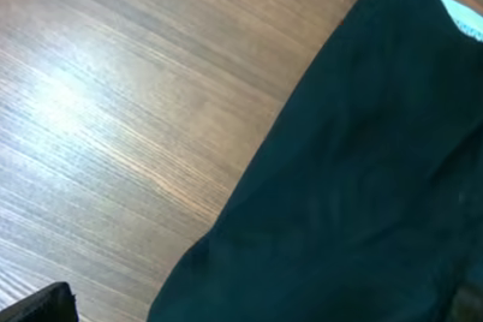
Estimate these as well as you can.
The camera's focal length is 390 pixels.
How far is the black fabric located at (430, 183) beyond where the jaws currently end, along the gripper axis?
About 29.1 cm
Side offset from my fingertips to the black fabric located at (430, 183)?
Right by 17.2 cm
